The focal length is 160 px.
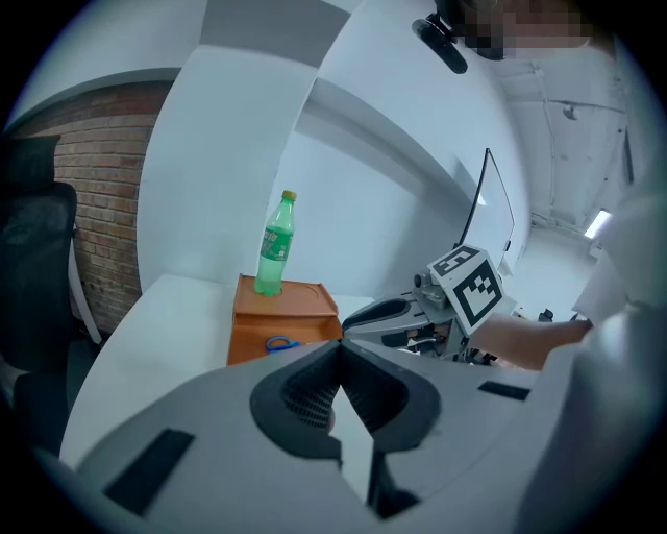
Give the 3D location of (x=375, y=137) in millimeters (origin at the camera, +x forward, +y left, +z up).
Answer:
(597, -190, 591)

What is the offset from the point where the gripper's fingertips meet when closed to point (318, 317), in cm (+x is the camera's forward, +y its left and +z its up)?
(26.1, 4.7, -7.6)

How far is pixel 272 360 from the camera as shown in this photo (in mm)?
72

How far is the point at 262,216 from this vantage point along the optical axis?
1.349 feet

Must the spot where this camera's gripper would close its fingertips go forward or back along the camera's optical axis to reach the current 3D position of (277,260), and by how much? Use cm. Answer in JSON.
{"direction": "forward", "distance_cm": 21.3}

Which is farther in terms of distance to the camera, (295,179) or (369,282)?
(369,282)

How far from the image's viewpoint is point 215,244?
0.388m

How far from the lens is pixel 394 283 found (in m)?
1.018

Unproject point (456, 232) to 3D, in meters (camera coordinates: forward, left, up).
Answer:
(1.092, -1.010, 0.270)

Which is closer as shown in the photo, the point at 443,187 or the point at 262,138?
the point at 262,138

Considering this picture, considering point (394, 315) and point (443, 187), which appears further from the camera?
point (443, 187)

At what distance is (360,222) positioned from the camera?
743 millimetres

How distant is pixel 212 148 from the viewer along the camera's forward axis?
291 mm

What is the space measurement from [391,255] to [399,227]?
0.166m

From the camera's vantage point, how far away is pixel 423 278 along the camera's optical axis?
0.185 meters

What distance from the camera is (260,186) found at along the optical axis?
37.8cm

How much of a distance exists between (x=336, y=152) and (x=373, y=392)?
73.5 centimetres

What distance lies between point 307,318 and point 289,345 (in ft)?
0.255

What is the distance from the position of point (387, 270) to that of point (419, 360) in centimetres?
92.5

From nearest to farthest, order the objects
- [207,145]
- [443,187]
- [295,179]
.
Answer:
[207,145]
[295,179]
[443,187]

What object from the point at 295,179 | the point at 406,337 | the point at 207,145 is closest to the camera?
the point at 406,337

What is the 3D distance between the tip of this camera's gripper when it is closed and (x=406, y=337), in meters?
0.086

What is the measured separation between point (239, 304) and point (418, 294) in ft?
1.068

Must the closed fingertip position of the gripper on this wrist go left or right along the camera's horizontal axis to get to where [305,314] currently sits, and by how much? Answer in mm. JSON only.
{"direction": "left", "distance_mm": 74}

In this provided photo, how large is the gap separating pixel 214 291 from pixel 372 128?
85.8cm

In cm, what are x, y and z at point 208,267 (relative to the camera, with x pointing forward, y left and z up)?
(40.0, 37.7, -0.8)

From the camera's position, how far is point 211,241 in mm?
380
